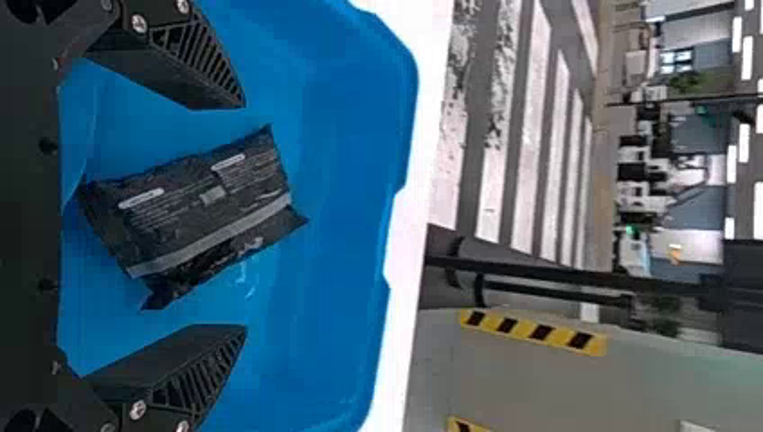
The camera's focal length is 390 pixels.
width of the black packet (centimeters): 7.3
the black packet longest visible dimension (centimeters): 11.4
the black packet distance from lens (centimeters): 22.7
